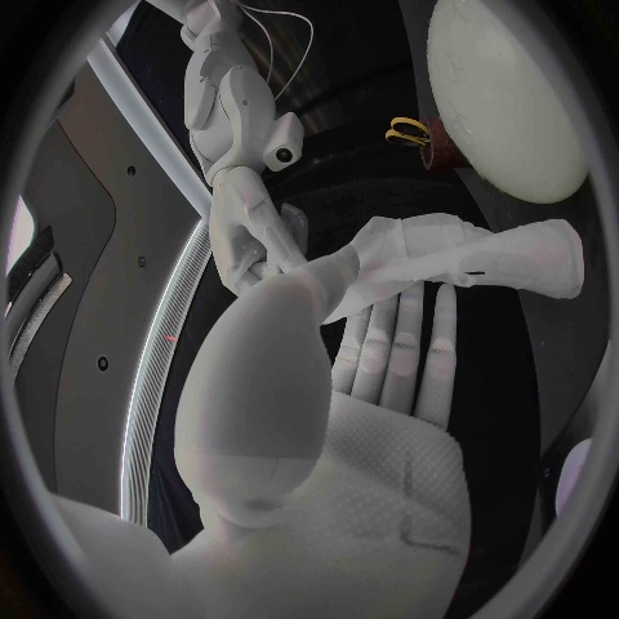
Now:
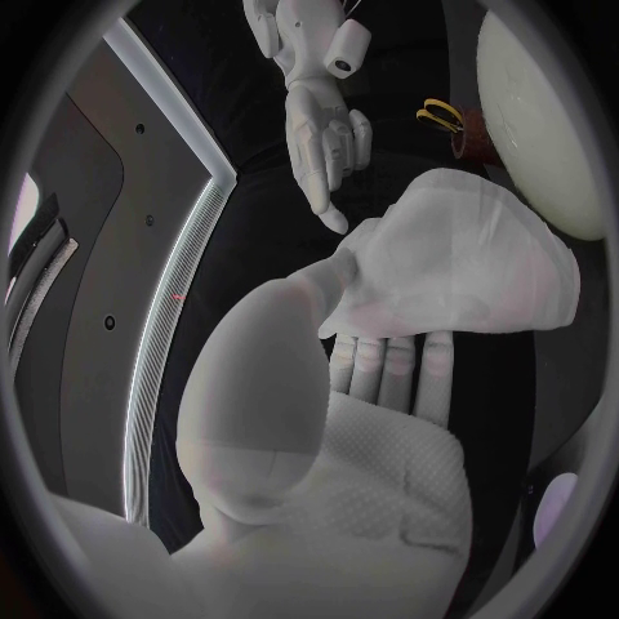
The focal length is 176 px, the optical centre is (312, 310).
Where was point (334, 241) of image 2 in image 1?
hidden
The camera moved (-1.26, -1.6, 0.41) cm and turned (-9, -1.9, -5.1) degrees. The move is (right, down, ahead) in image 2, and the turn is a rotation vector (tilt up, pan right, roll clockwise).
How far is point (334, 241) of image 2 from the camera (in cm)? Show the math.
Same point in image 1: hidden, so can't triangulate
Depth ≈ 68.5 cm
